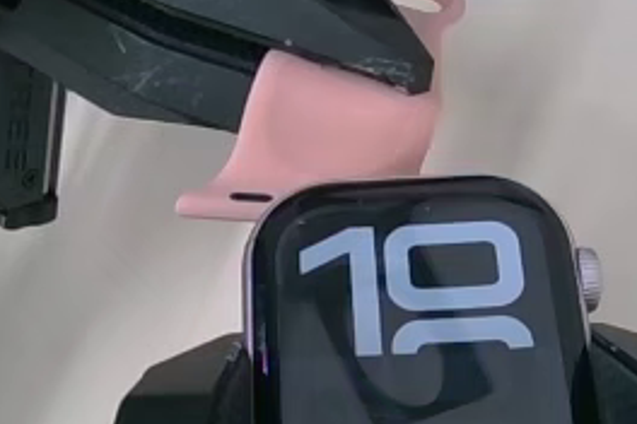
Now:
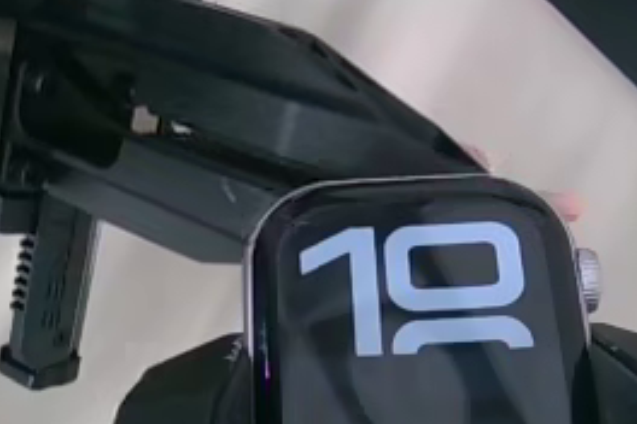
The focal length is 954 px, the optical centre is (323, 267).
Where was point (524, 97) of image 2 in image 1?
out of view
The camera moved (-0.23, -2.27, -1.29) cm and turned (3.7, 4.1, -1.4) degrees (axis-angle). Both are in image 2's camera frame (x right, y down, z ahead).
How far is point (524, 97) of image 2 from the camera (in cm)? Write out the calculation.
Match in image 1: out of view, so can't triangulate
Estimated depth ≈ 23.6 cm
